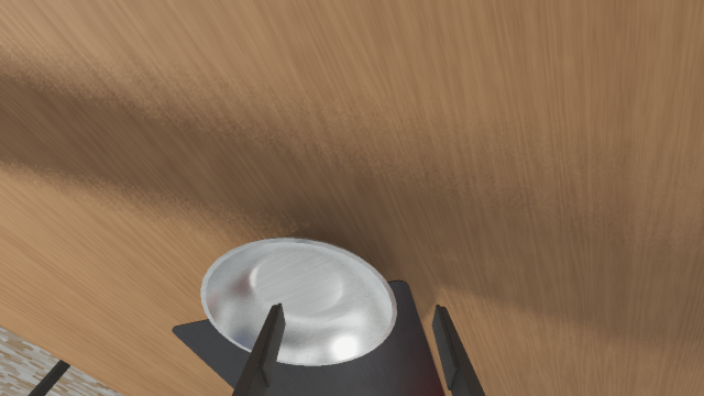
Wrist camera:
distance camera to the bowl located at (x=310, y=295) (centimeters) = 20.2
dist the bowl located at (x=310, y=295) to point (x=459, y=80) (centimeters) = 16.5
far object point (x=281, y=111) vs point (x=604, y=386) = point (x=604, y=386)
